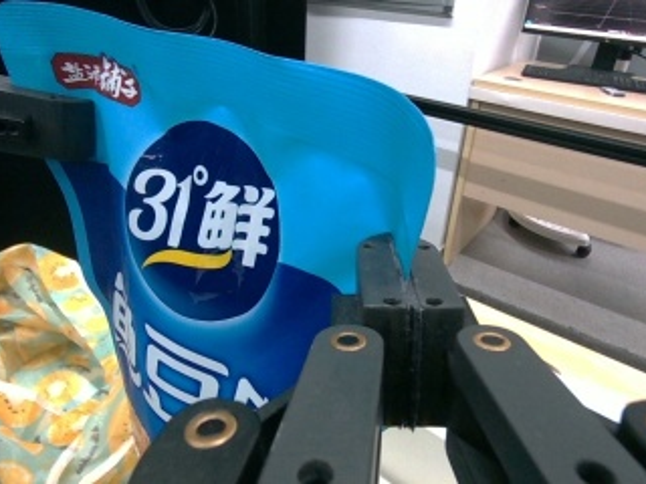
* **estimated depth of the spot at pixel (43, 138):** 0.16 meters
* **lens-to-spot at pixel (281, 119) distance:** 0.13 meters
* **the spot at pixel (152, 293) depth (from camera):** 0.18 meters
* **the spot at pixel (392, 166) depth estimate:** 0.11 meters
